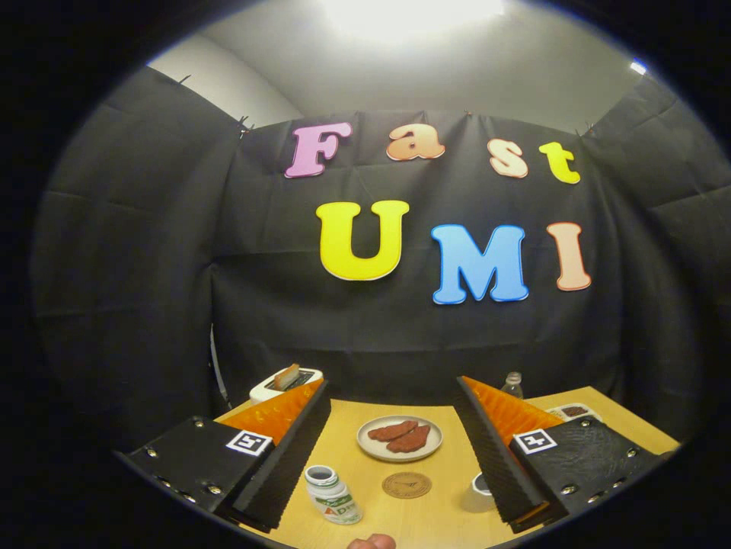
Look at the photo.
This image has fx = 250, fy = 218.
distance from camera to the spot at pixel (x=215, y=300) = 34.5 inches
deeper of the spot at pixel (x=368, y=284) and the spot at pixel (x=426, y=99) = the spot at pixel (x=426, y=99)
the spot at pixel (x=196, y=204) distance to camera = 31.0 inches
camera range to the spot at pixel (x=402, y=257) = 31.2 inches
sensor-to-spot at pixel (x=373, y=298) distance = 31.1 inches
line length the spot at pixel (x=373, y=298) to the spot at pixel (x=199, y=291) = 26.8 inches
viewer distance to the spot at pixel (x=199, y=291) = 32.4 inches
